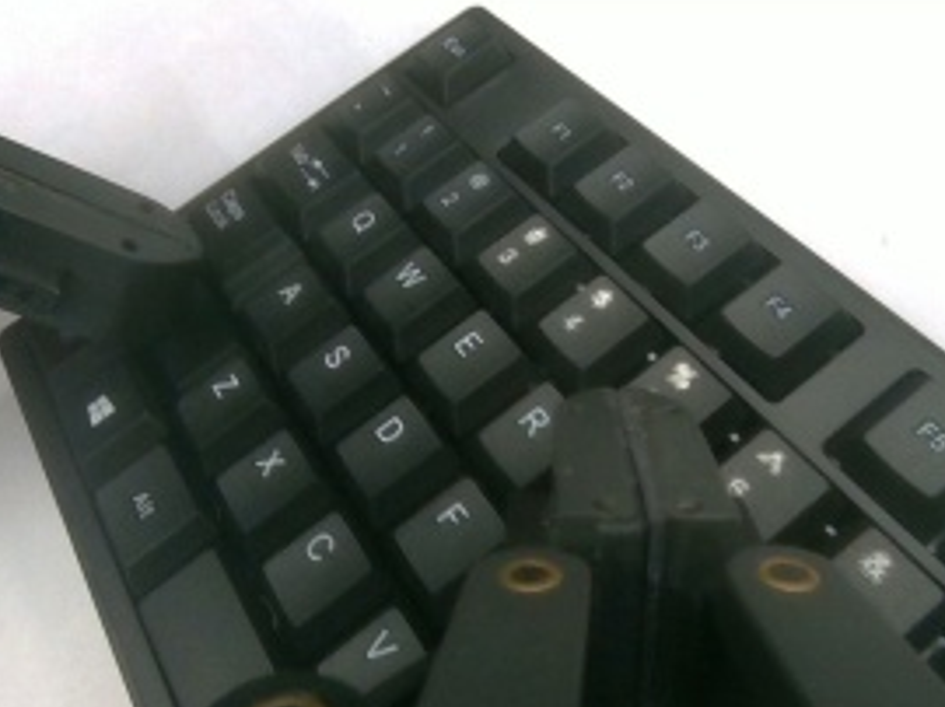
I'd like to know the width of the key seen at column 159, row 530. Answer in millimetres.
Something like 15 mm.
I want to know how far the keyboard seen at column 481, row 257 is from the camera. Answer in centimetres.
The keyboard seen at column 481, row 257 sits about 13.3 cm away.
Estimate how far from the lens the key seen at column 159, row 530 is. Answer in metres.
Around 0.124 m.
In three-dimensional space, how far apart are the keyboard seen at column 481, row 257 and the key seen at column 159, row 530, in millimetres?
roughly 70 mm
